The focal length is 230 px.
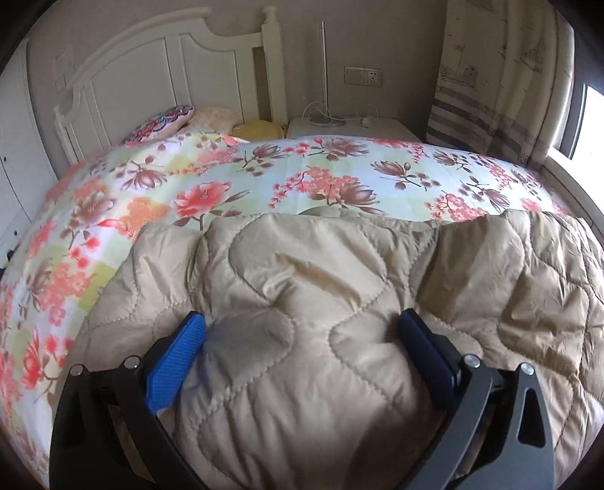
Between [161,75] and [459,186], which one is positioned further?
[161,75]

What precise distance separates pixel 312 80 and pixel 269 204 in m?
0.89

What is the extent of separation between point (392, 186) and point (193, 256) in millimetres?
241

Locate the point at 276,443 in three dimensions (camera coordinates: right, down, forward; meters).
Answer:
(-0.008, 0.066, 0.058)

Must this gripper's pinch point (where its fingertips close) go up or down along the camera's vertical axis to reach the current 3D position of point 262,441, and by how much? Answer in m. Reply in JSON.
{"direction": "down", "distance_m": 0.032}

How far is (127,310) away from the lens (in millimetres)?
111

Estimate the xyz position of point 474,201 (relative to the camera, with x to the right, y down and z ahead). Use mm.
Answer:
(239, -65, 252)

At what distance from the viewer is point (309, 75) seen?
0.81 meters

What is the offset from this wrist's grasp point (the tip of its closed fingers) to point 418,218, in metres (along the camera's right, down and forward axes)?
(0.128, -0.067, 0.099)

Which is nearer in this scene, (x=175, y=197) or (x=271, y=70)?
(x=175, y=197)

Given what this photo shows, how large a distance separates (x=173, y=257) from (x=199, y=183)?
198 millimetres

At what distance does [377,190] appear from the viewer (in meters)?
0.27

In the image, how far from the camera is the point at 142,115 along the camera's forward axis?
85.0cm

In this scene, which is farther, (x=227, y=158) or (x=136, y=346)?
(x=227, y=158)

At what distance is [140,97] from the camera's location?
77.5 centimetres

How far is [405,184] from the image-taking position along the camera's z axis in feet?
0.90

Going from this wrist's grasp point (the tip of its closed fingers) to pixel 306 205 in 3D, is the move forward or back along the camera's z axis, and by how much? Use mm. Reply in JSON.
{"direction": "forward", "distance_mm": 120}

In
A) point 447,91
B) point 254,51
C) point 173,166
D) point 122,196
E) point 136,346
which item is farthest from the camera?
point 254,51

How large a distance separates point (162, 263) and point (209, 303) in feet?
0.16

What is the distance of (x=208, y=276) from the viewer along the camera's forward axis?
0.12 m

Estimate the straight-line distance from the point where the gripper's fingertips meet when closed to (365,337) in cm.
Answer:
4.9

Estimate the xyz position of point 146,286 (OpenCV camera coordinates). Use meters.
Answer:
(-0.097, 0.024, 0.122)

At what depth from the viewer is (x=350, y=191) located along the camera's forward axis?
0.872 feet

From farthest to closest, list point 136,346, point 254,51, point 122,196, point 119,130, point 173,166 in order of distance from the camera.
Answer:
point 119,130 > point 254,51 > point 173,166 > point 122,196 > point 136,346

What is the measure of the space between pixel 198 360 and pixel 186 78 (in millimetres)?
1161

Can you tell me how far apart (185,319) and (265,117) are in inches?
41.57

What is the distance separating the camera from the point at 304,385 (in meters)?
0.07
